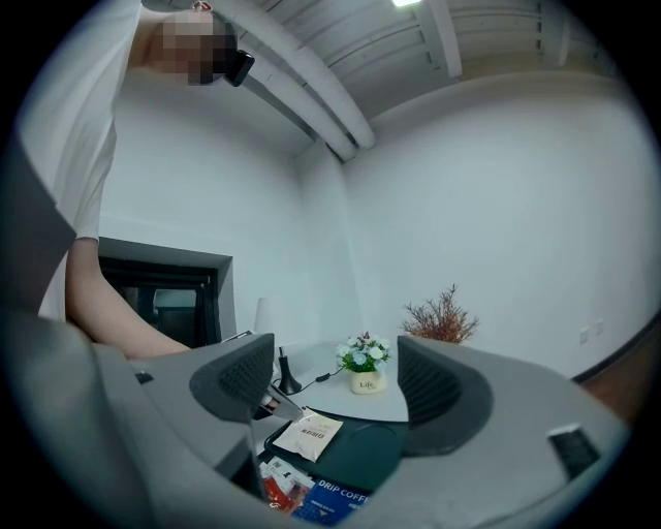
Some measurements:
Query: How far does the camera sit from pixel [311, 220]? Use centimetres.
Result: 126.4 cm
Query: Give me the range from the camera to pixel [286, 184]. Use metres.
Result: 1.260 m
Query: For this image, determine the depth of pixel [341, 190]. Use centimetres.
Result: 120.0 cm
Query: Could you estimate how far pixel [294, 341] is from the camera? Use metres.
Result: 0.459 m
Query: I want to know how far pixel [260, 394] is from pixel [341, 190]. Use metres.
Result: 1.311 m
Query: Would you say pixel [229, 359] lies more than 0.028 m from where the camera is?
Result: yes
